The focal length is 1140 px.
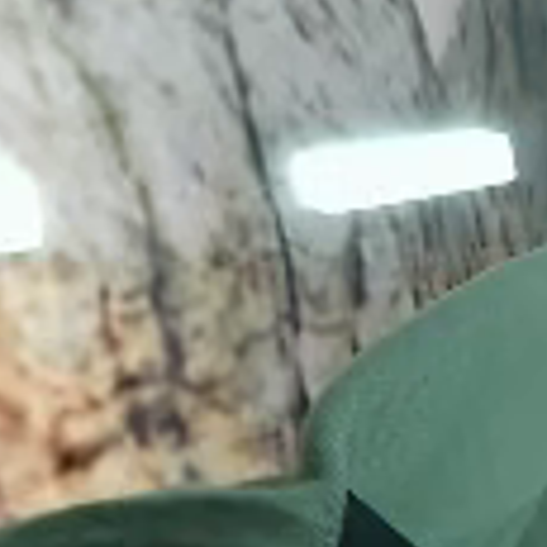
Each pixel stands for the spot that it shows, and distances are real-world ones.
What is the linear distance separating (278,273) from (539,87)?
0.663 ft

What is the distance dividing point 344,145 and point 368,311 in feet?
0.201

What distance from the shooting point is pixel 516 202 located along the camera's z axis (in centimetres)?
49.6

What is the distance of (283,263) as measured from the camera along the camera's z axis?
1.270 ft

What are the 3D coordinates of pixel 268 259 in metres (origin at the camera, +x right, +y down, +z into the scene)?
(-0.002, -0.005, 0.383)

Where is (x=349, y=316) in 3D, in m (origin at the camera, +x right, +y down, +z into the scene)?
(0.027, 0.015, 0.407)

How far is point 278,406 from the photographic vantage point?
0.375 meters

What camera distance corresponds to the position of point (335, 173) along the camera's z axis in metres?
0.413

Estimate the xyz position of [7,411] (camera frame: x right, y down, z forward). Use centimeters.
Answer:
(-7.1, 3.7, 30.5)

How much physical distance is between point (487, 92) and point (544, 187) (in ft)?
0.176

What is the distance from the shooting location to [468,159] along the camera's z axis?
0.476 metres

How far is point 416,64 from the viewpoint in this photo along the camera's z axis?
46.0cm

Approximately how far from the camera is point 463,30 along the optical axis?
48.6 cm

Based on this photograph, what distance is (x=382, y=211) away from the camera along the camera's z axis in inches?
16.90

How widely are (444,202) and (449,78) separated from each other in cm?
5.4

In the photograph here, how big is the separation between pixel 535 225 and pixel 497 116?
0.051 meters

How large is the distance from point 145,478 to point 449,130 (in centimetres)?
21.1

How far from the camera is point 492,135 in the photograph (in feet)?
1.608
